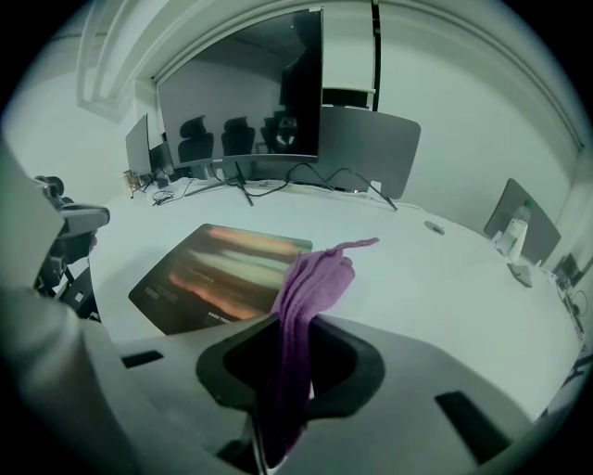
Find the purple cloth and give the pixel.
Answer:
[310,277]

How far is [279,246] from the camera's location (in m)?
0.219

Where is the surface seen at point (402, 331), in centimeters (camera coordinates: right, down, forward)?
(11.6, 9.9, 11.6)

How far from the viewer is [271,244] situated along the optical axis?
222 millimetres

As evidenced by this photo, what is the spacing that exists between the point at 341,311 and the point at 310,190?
0.381 m

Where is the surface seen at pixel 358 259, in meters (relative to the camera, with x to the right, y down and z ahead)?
(0.094, 0.027, 0.202)

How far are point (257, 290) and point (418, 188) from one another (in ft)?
1.936

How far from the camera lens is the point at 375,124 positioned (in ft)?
0.906

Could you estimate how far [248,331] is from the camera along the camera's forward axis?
70 mm

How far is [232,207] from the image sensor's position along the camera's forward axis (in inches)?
13.40

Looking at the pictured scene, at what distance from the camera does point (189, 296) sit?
0.465 ft

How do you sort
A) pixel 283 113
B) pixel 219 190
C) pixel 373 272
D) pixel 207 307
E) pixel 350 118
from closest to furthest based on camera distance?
1. pixel 207 307
2. pixel 373 272
3. pixel 283 113
4. pixel 350 118
5. pixel 219 190

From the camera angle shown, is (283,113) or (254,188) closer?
(283,113)

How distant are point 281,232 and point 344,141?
1.053 ft

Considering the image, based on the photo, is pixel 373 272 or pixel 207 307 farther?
pixel 373 272

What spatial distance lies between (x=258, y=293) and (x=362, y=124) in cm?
45.3

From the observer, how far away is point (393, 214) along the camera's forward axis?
32.6cm

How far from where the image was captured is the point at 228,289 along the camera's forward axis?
155 mm
